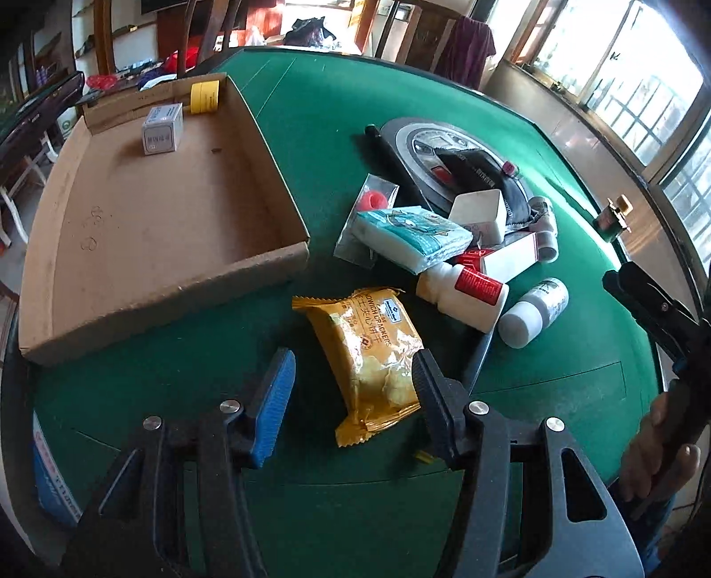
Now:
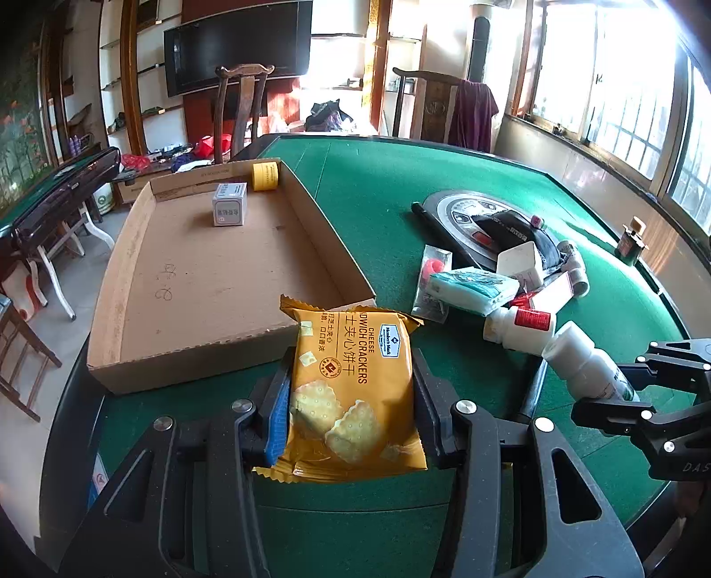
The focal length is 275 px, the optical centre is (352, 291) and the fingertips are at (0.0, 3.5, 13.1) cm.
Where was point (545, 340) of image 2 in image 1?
[489, 314]
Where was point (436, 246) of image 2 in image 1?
[382, 177]
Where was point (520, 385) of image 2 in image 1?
[457, 356]
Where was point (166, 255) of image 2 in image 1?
[94, 197]
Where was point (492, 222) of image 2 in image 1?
[457, 159]
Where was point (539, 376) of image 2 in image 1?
[477, 354]
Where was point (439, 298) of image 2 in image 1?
[364, 242]
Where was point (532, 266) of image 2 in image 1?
[492, 219]
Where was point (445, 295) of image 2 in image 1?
[371, 240]
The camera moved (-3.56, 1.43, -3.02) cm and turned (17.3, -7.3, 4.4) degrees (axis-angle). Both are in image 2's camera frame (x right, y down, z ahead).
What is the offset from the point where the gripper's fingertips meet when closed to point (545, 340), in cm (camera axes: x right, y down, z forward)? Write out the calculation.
Same point in image 1: (489, 314)
Lens distortion: too large to triangulate
Depth by eye ≈ 15.7 cm
Right of the camera ≈ 13.6 cm
Down from the camera ≈ 3.5 cm
From the fingertips = (right, down, depth) - fingertips = (13.6, 3.5, 15.7) - (0.0, 3.5, 13.1) = (13.6, 0.0, 2.6) cm
Is that point where the fingertips would close? no
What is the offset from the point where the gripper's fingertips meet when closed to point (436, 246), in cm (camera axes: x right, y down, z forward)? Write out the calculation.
Same point in image 1: (382, 177)
Lens distortion: too large to triangulate
Depth by eye ≈ 29.6 cm
Right of the camera ≈ 9.5 cm
Down from the camera ≈ -5.0 cm
From the fingertips = (right, down, depth) - fingertips = (9.5, -5.0, 29.6) - (0.0, 3.5, 13.1) = (9.5, -8.5, 16.5) cm
Is that point where the fingertips would close? no
